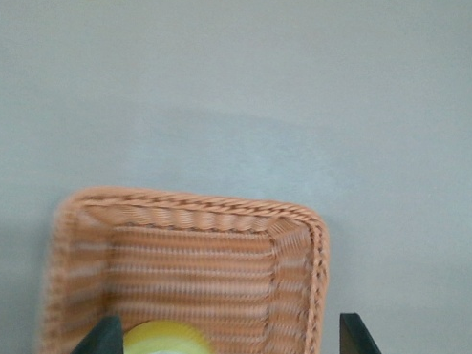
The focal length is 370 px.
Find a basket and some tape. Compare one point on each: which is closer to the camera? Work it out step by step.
Basket: at (228, 266), depth ≈ 39.0 cm
Tape: at (178, 342), depth ≈ 34.5 cm
Comparison: 34.5 < 39.0
Answer: tape
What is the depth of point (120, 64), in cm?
38.3
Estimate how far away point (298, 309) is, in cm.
36.1
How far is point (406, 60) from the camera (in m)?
0.447
